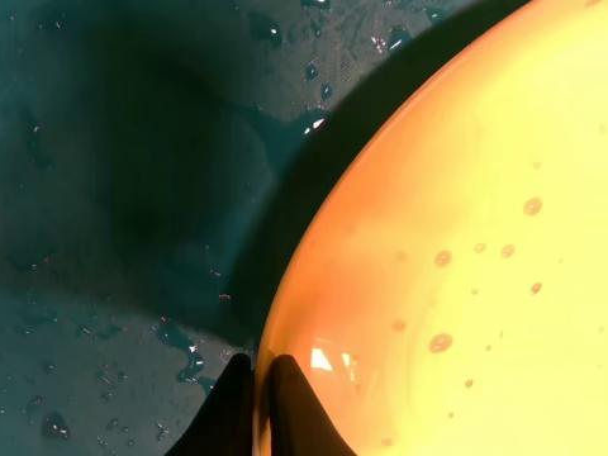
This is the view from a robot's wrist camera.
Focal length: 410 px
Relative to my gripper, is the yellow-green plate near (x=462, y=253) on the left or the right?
right

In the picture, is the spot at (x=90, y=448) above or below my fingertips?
below

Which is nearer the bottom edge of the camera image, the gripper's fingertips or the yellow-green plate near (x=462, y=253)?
the gripper's fingertips

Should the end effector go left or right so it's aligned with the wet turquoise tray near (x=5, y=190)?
left

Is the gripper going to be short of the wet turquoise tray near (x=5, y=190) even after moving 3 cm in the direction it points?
no

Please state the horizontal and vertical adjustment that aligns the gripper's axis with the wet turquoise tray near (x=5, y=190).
5.5 cm to the left / 4.0 cm up

